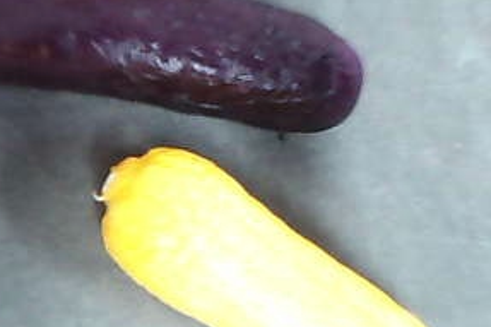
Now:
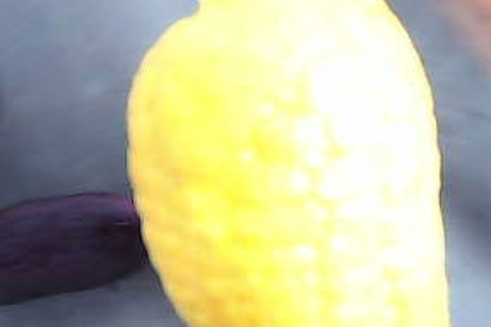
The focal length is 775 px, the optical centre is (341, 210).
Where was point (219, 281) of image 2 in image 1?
moved
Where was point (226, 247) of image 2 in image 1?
moved
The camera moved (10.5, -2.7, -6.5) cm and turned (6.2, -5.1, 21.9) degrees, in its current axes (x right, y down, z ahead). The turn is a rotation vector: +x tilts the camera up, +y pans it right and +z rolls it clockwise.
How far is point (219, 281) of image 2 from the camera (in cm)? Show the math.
Match in image 1: it moved, so can't triangulate
Depth by eye ≈ 13.2 cm
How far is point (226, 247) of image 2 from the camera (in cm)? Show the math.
Match in image 1: it moved, so can't triangulate
Depth by eye ≈ 12.8 cm
